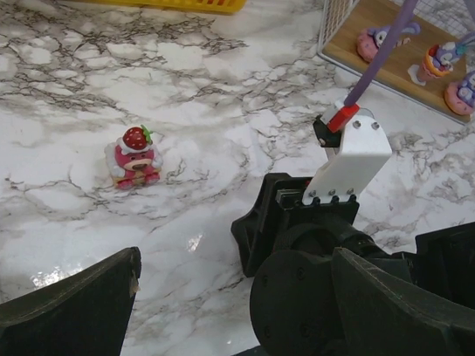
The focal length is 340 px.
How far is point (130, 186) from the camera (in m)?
0.354
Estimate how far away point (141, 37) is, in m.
0.418
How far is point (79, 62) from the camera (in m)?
0.381
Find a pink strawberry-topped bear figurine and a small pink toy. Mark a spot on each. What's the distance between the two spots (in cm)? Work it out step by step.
Pink strawberry-topped bear figurine: pixel (134, 157), depth ≈ 32.0 cm
Small pink toy: pixel (370, 38), depth ≈ 50.6 cm
Gap in the image plane ≈ 35.7 cm
Depth gap = 50.6 - 32.0 = 18.6 cm
Distance = √(gap in the image plane² + depth gap²) = √(35.7² + 18.6²) = 40.3 cm
